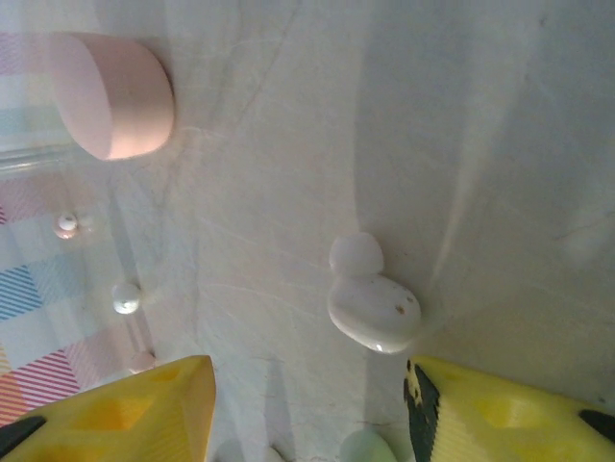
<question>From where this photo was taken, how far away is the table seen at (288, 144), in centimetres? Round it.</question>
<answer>10 centimeters</answer>
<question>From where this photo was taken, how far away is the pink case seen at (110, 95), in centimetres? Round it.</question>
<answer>11 centimeters</answer>
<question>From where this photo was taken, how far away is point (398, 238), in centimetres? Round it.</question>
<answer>8 centimeters</answer>
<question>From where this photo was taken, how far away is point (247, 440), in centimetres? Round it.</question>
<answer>18 centimeters</answer>
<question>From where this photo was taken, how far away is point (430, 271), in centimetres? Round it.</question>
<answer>8 centimeters</answer>
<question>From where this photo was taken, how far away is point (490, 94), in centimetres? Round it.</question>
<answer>6 centimeters</answer>
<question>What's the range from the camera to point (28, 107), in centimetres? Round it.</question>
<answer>29 centimeters</answer>
